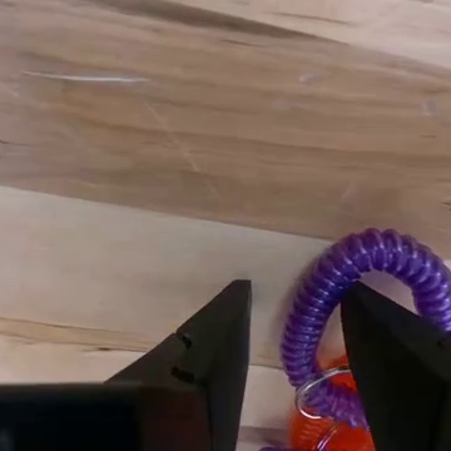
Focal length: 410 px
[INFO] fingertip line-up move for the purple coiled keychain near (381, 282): right 2 cm; up 1 cm
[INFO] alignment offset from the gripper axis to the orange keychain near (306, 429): right 1 cm; down 6 cm
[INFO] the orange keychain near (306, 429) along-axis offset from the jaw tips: 1 cm
